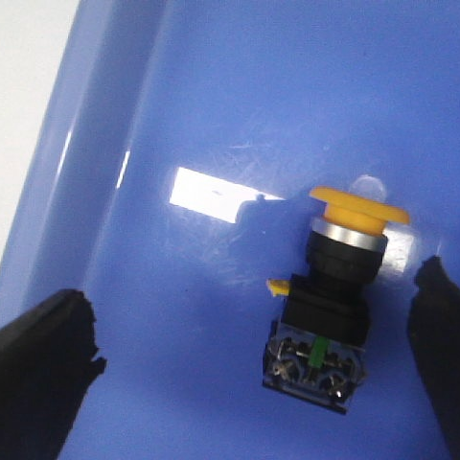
**Question:** Which side of centre would the button at (332, 287) appear on in a copy of this photo wrongly mirrored left-to-right once, right or left?
**Answer:** left

**Question:** Suppose the image is cut in two down the middle and only the left piece is saved. Is the button at (332, 287) in the saved piece?
**Answer:** no

